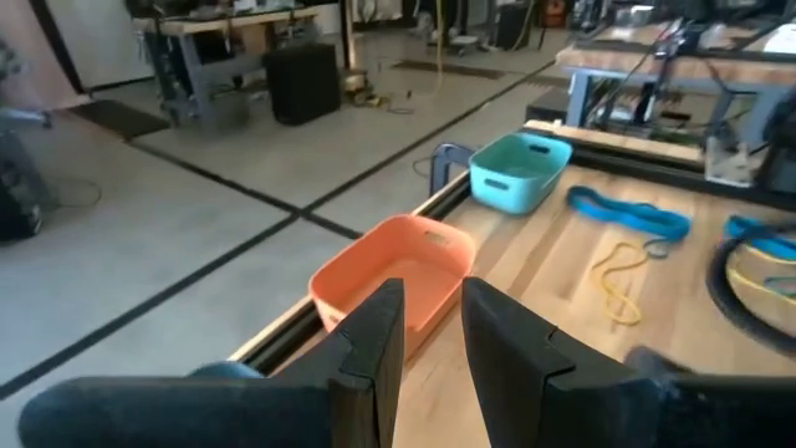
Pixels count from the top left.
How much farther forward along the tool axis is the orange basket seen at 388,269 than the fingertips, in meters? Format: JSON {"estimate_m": 0.300}
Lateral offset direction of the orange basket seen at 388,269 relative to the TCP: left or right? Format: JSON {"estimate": "left"}
